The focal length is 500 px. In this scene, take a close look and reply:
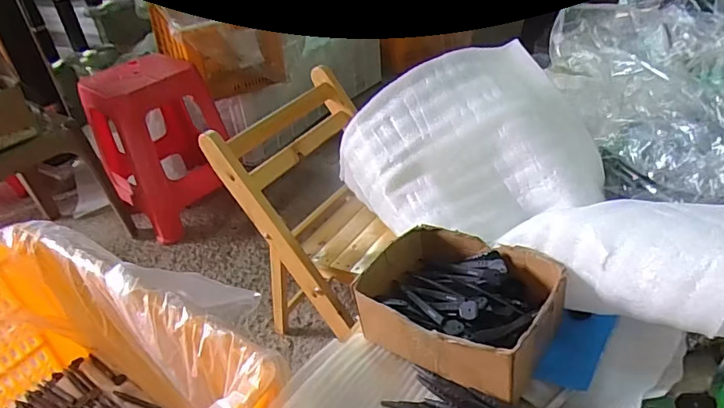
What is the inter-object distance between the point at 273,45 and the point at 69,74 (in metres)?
0.948

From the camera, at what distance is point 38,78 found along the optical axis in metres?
1.736

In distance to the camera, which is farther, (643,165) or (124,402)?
(124,402)

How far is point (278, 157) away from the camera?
1.008 m

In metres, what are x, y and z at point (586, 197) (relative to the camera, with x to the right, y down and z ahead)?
(0.226, -0.007, 0.501)

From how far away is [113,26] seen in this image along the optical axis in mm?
2196

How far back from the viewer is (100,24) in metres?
2.151

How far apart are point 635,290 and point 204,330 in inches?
15.00

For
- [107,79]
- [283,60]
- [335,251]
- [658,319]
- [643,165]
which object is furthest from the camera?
[283,60]

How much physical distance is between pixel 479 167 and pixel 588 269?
0.169m

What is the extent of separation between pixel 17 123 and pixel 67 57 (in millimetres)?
902

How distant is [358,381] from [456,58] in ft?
1.213

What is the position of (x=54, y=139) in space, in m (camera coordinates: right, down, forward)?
(-0.893, -0.187, 1.452)

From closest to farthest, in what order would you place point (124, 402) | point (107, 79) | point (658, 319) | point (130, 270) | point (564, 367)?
1. point (658, 319)
2. point (564, 367)
3. point (130, 270)
4. point (124, 402)
5. point (107, 79)

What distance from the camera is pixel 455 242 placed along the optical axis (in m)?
0.517

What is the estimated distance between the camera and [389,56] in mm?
2543

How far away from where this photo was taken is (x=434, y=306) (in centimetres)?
46.2

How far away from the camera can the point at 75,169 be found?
185.2 cm

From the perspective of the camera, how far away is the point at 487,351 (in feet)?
1.260

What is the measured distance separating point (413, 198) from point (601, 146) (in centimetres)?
20.8

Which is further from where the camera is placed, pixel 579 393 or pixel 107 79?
pixel 107 79

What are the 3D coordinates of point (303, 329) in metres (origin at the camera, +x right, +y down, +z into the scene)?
(-0.144, 0.308, 1.221)

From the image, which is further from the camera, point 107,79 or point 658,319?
point 107,79
